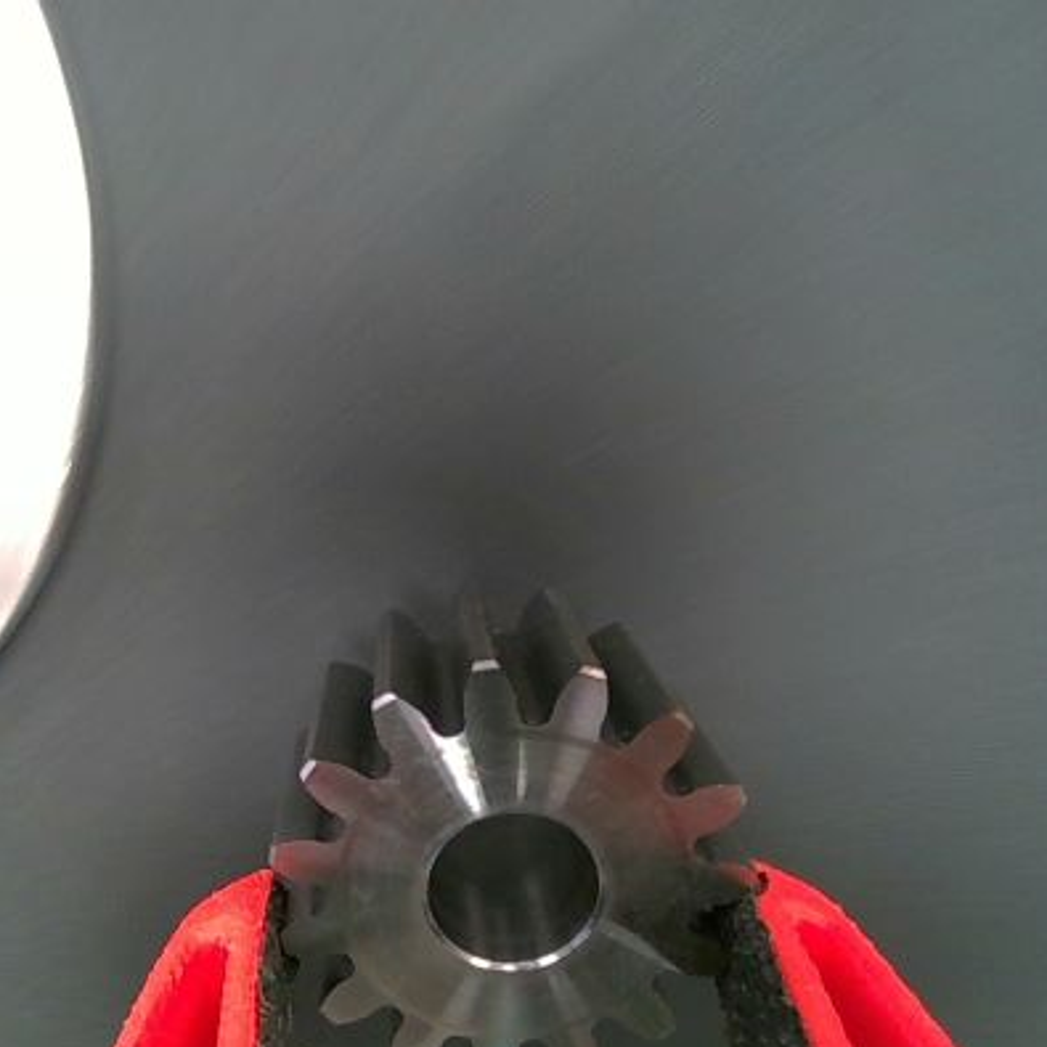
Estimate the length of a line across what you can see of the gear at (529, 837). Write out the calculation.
Real size ≈ 3.9 cm
Edges: (278, 871), (741, 810)
Size in pixels = √((741 - 278)² + (871 - 810)²) = 467 px
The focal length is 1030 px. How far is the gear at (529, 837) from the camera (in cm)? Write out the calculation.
Depth = focal length × real size / size in pixels = 1030 × 3.9 / 467 = 8.6 cm
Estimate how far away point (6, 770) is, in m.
0.128
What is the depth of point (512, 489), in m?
0.122
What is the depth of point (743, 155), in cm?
11.6
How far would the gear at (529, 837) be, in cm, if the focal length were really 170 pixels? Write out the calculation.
Depth = focal length × real size / size in pixels = 170 × 3.9 / 467 = 1.4 cm
